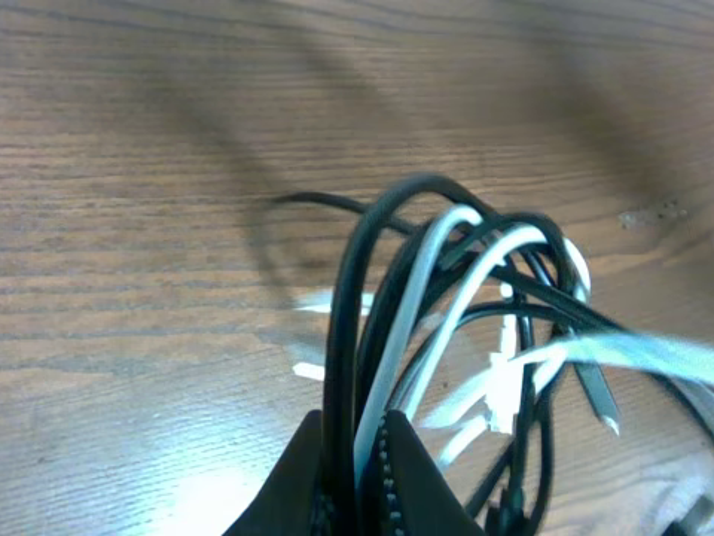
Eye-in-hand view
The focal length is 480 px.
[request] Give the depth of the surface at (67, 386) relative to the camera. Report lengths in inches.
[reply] about 10.0 inches
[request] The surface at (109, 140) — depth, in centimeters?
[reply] about 27.0 centimeters
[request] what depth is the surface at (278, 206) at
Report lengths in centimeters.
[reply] about 30.1 centimeters
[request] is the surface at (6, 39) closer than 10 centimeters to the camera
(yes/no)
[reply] no
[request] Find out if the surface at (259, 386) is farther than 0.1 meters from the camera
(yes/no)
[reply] yes
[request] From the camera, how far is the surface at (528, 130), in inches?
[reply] about 14.7 inches
